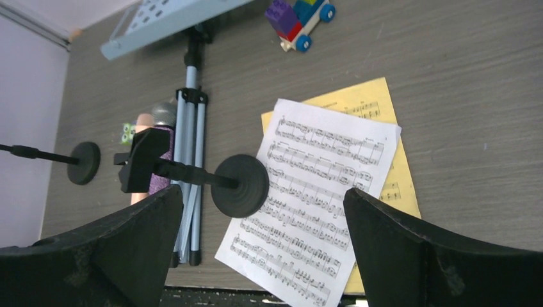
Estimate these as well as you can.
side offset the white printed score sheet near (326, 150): Right by 9.4 cm
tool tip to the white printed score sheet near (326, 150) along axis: 20.0 cm
